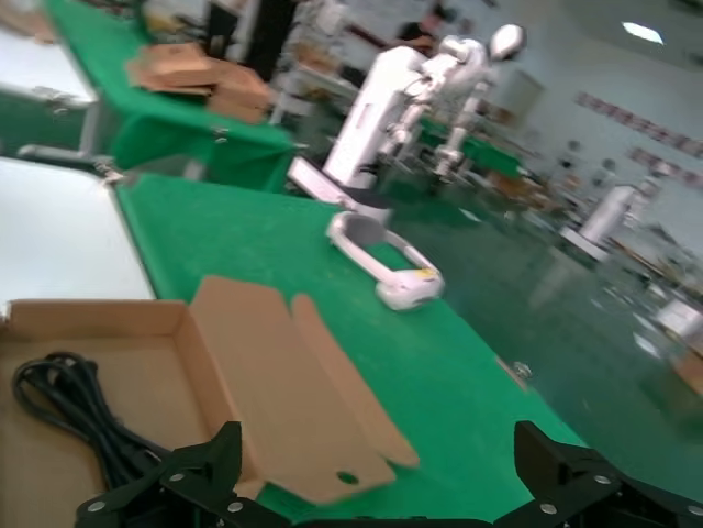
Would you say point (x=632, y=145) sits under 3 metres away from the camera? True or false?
false
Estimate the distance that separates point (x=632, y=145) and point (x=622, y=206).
The distance is about 1.36 metres.
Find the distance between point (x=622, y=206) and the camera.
It's about 4.32 metres away.
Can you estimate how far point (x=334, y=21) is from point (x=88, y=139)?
The distance is about 2.12 metres.
